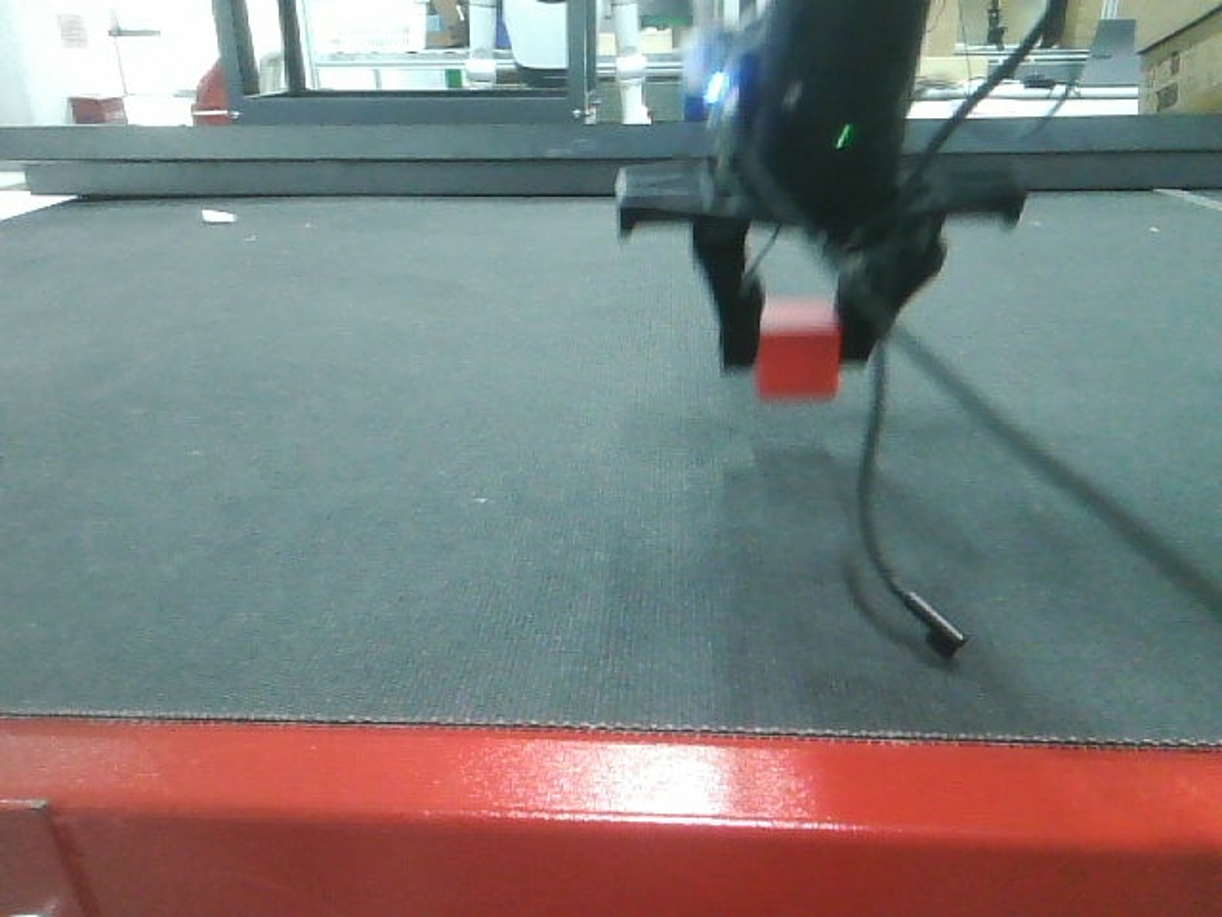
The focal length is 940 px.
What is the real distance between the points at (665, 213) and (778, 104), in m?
0.063
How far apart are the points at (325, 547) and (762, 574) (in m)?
0.172
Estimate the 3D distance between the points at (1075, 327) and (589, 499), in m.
0.383
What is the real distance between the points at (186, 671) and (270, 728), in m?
0.043
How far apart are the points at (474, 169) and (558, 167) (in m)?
0.100
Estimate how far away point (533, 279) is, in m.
0.767
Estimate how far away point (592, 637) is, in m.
0.312
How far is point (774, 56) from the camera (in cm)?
32.8
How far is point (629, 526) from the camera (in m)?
0.382
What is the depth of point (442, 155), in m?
1.098
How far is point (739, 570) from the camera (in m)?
0.350
